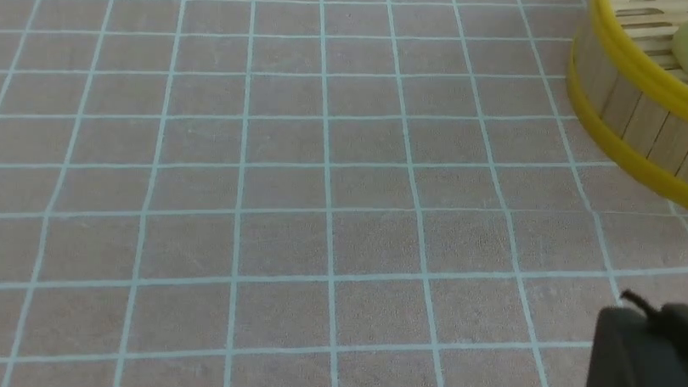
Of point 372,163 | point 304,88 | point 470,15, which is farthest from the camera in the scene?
point 470,15

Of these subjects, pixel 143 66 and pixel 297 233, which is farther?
pixel 143 66

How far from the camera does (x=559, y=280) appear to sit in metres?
0.390

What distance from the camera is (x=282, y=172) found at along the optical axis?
16.94 inches

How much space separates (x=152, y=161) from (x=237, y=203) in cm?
5.8

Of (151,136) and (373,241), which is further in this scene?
(151,136)

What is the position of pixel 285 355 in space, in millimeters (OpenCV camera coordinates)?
(-27, 74, 356)

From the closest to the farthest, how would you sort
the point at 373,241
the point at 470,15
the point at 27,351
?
the point at 27,351
the point at 373,241
the point at 470,15

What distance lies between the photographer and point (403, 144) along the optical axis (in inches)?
17.66

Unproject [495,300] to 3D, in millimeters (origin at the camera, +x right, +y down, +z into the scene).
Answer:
(75, 53, 380)

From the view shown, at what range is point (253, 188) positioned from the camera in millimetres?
422

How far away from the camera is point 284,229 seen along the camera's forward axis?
40.4 cm

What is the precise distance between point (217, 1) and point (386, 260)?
24.7 cm

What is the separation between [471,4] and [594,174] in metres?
0.171

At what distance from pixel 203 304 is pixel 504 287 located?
0.488ft

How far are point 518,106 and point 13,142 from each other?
0.299 meters

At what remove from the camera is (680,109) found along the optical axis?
0.393m

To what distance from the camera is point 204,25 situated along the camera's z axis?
0.515m

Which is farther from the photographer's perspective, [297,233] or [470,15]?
[470,15]

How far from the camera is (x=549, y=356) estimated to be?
1.183ft

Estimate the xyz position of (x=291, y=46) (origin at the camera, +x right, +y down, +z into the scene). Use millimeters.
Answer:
(-35, -98, 505)

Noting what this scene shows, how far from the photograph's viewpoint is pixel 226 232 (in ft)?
1.313

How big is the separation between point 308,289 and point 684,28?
28.4cm
